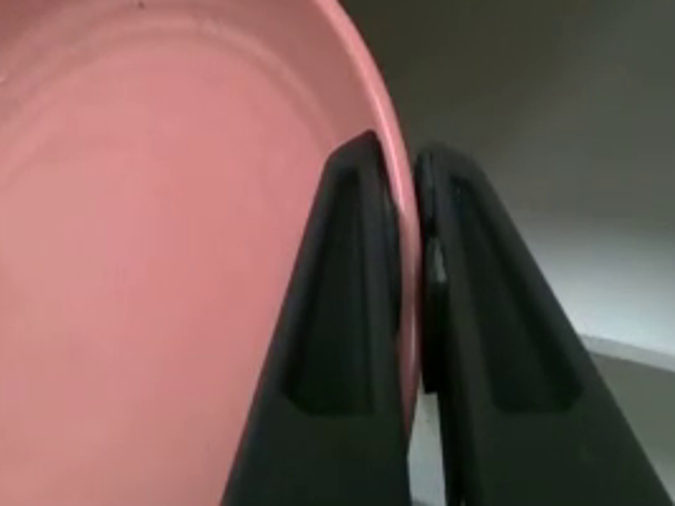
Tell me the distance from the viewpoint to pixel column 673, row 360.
The depth is 44.1 cm.
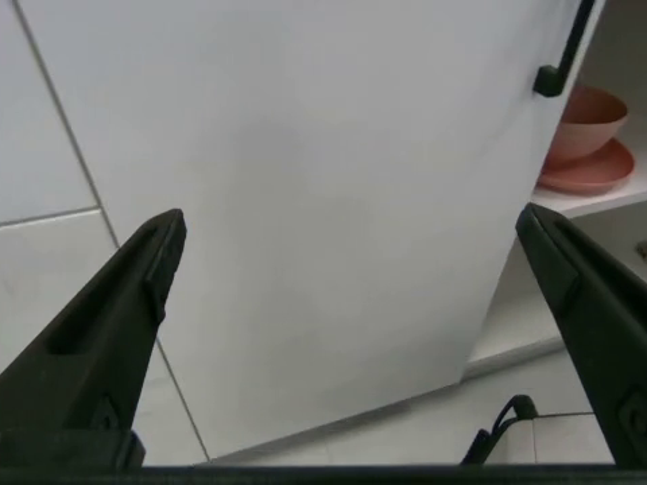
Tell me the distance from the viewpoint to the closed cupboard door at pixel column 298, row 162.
The depth is 31.9 cm.
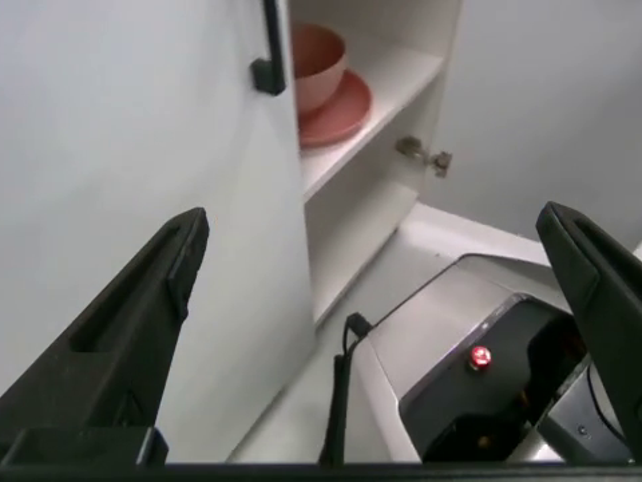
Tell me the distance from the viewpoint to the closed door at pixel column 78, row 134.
The depth is 20.6 cm.
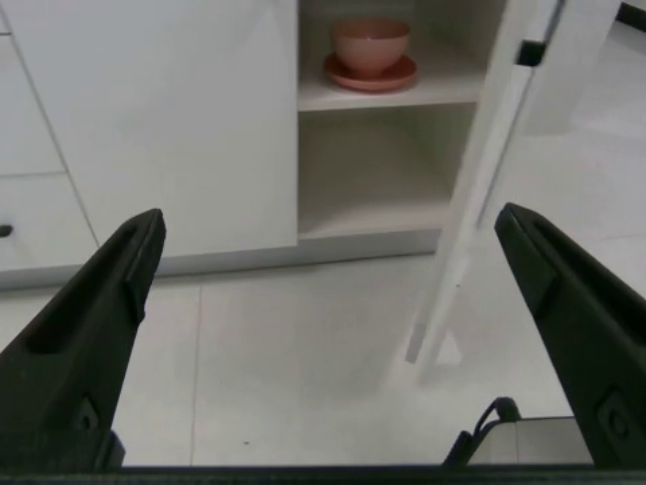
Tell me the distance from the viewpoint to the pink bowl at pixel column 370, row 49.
The depth is 74.7 cm.
